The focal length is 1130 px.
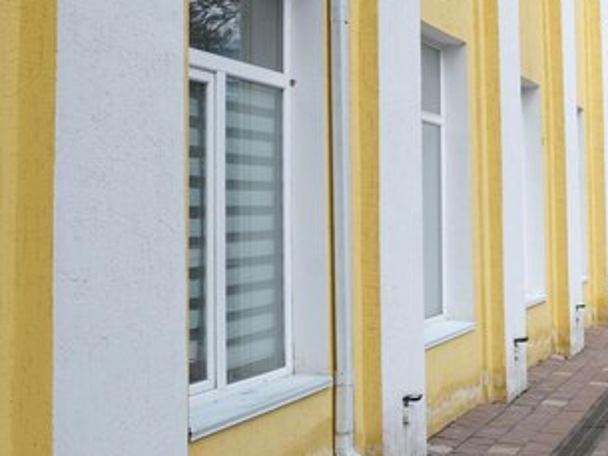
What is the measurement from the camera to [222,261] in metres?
5.22

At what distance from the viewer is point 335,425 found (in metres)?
5.81

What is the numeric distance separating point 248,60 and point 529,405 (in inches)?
169

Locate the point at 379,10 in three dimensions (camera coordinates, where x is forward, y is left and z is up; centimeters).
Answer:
(608, -41, 118)

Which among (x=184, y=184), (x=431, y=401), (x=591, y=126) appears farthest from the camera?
(x=591, y=126)

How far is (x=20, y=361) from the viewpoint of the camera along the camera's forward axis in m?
3.47

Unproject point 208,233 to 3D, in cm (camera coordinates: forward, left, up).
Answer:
(514, 42, -2)

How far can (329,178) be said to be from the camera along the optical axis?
19.2 ft

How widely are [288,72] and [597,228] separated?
30.2 feet

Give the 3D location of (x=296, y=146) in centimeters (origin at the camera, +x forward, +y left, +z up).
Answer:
(589, 4, 42)

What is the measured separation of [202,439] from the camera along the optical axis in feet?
15.0

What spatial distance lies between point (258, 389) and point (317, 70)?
1.64 m

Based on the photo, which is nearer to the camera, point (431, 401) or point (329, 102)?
point (329, 102)

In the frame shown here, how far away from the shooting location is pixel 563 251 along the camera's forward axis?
1121 centimetres

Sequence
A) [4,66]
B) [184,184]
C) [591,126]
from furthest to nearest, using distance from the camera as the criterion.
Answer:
[591,126] > [184,184] > [4,66]

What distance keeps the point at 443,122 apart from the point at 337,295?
9.95 feet

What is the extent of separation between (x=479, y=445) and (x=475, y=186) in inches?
80.8

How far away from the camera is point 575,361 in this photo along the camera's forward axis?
11053 millimetres

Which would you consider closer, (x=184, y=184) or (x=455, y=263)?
(x=184, y=184)

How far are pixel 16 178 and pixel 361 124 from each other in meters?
2.90

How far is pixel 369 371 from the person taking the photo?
606 cm

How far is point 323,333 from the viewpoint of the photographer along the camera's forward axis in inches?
230

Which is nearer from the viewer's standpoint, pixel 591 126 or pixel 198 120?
pixel 198 120
